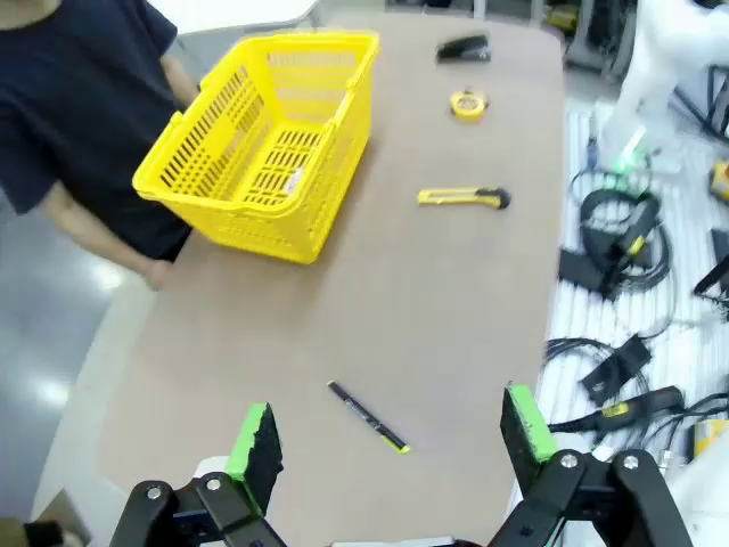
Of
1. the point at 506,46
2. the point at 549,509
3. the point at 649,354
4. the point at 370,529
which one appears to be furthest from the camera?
the point at 506,46

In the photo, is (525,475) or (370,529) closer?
(525,475)

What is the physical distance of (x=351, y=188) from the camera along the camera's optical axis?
66.9 centimetres

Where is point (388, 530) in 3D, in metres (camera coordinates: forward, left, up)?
(0.433, -0.031, -0.306)

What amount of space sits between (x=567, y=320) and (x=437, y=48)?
60.5 cm

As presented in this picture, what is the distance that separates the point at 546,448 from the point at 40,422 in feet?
7.47

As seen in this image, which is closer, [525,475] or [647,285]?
[525,475]

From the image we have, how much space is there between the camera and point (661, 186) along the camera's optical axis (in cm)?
74.0

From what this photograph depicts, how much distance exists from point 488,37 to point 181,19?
1.07 meters

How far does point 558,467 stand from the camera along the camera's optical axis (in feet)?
0.29

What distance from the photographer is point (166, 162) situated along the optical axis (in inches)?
20.82

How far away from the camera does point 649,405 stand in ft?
1.75

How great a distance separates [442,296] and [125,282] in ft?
5.72

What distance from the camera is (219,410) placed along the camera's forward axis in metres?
0.53

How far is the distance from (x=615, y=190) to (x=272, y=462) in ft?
2.91

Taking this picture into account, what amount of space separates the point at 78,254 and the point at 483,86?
223.8cm

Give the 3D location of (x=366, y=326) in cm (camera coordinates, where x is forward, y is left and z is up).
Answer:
(56.0, -0.4, -6.8)

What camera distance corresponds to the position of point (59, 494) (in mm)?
1299

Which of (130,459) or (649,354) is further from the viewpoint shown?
(649,354)

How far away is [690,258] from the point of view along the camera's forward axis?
0.67 metres

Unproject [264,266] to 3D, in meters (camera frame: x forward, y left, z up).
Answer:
(0.626, 0.152, 0.017)

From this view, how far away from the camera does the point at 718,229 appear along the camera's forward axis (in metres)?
0.67

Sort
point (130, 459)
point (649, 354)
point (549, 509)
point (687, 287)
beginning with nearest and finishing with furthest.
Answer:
point (549, 509), point (130, 459), point (649, 354), point (687, 287)
